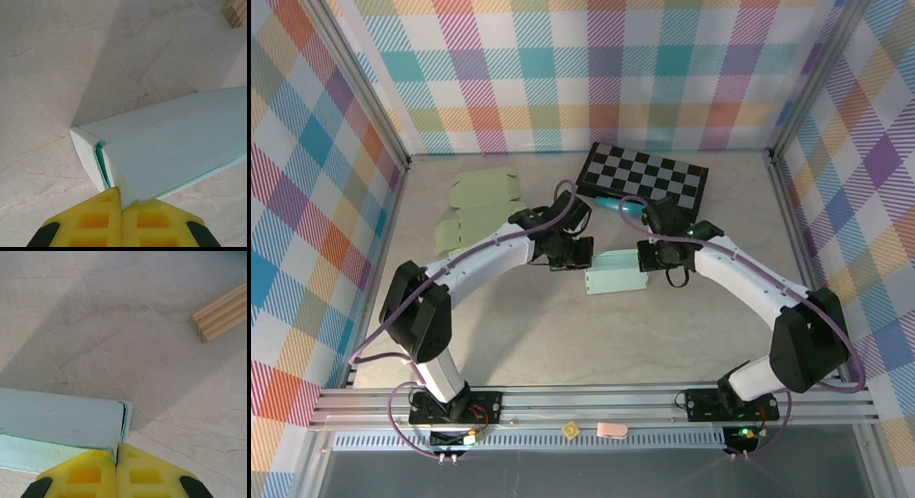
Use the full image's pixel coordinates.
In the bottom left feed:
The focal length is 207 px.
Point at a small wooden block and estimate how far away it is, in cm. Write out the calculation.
Position in the image: (228, 309)
Edges: (219, 297), (236, 324)
Size in the image = sqrt((236 - 219)^2 + (324 - 297)^2) = 32 px
Actual size: about 2.8 cm
Depth = focal length * actual size / size in the image = 207 * 2.8 / 32 = 18.1 cm
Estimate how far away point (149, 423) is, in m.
0.203
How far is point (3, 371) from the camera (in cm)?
22.1
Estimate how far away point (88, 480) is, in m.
0.072
